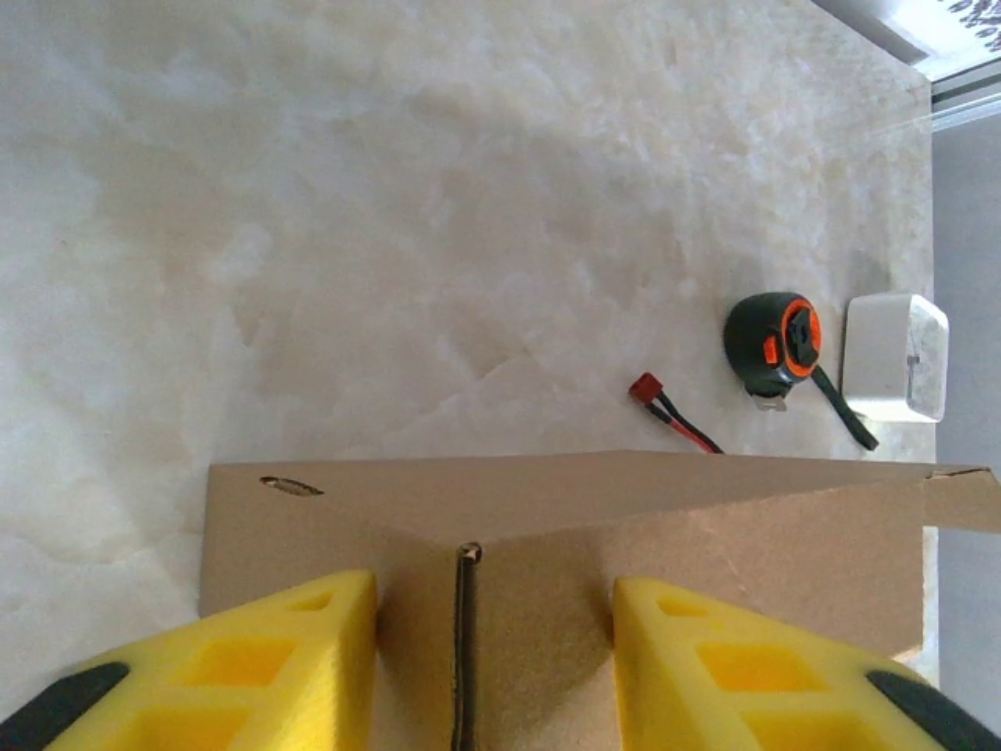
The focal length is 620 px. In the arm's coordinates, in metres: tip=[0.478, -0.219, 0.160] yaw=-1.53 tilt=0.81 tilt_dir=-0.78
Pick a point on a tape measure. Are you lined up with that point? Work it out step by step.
Tape measure: at (773, 335)
Where the gripper would land if lowered straight down: (495, 605)
Error right in the image ≈ 0.269 m
Error up in the image ≈ 0.075 m
Image right, in the arm's axes = (cos(yaw), sin(yaw)) = (cos(-1.53), sin(-1.53)) = (0.041, -0.999)
Image up, in the arm's axes = (-sin(yaw), cos(yaw)) = (0.999, 0.041)
Move = error right · image right + error up · image up = 0.269 · (0.041, -0.999) + 0.075 · (0.999, 0.041) = (0.086, -0.266) m
New position = tip + move = (0.478, -0.219) + (0.086, -0.266) = (0.564, -0.485) m
Length of the move = √(0.086² + (-0.266)²) = 0.280 m
Lined up (within 0.02 m)? 0.280 ≥ 0.02, so no
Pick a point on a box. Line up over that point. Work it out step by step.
Box: at (807, 543)
Where the gripper would land if lowered straight down: (495, 605)
Error right in the image ≈ 0.073 m
Error up in the image ≈ 0.003 m
Image right, in the arm's axes = (cos(yaw), sin(yaw)) = (cos(-1.53), sin(-1.53)) = (0.041, -0.999)
Image up, in the arm's axes = (-sin(yaw), cos(yaw)) = (0.999, 0.041)
Move = error right · image right + error up · image up = 0.073 · (0.041, -0.999) + 0.003 · (0.999, 0.041) = (0.006, -0.073) m
New position = tip + move = (0.478, -0.219) + (0.006, -0.073) = (0.484, -0.292) m
Length of the move = √(0.006² + (-0.073)²) = 0.073 m
Lined up to begin with (within 0.02 m)? 0.073 ≥ 0.02, so no
